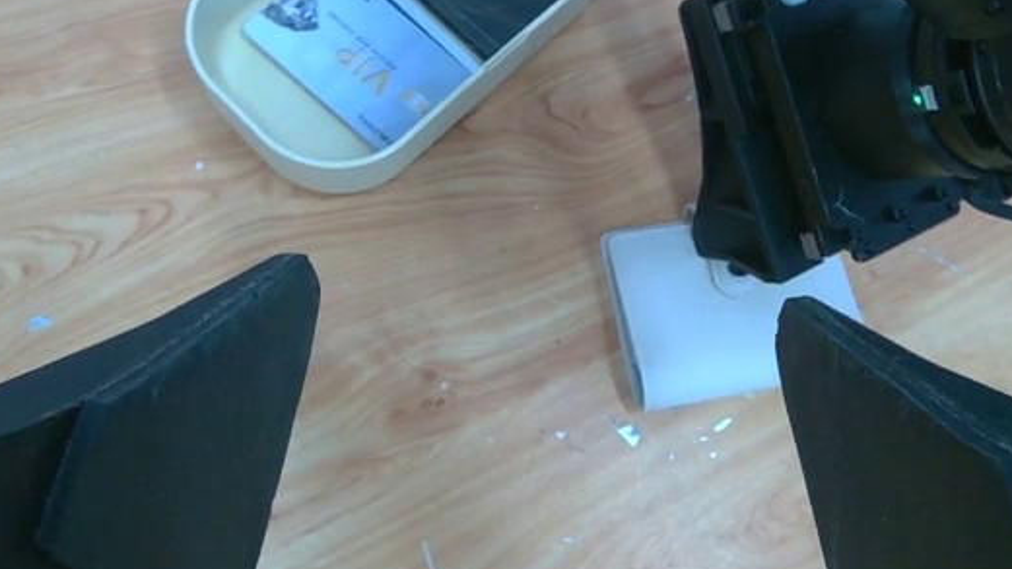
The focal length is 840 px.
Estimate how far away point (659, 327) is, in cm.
34.5
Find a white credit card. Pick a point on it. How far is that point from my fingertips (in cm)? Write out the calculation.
Where the fingertips would meet: pixel (533, 307), depth ≈ 14.9 cm
White credit card: pixel (331, 30), depth ≈ 36.3 cm
Forward = object depth − fingertip depth = 36.3 − 14.9 = 21.4 cm
Right of the fingertips ≈ -8.9 cm
Down from the fingertips ≈ -9.3 cm
Total distance = √(forward² + right² + down²) = √(21.4² + (-8.9)² + (-9.3)²) = 25.0 cm
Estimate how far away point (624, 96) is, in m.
0.39
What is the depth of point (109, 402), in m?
0.09
